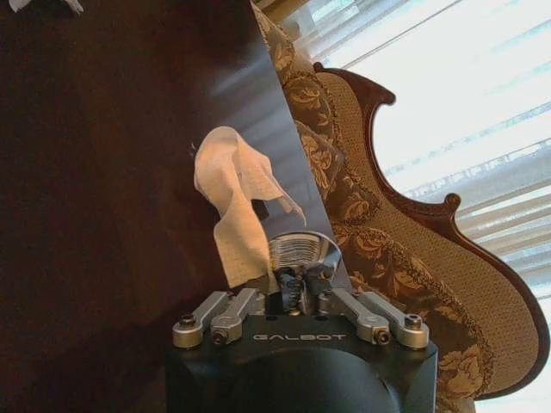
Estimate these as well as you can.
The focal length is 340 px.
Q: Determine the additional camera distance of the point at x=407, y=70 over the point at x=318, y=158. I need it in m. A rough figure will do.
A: approx. 0.8 meters
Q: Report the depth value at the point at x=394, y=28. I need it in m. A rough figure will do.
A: approx. 2.1 meters
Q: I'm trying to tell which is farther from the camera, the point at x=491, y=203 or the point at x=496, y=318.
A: the point at x=491, y=203
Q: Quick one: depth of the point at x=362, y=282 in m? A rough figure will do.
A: approx. 1.2 meters
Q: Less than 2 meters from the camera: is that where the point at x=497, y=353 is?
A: yes
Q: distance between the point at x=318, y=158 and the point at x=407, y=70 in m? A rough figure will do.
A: approx. 1.2 meters
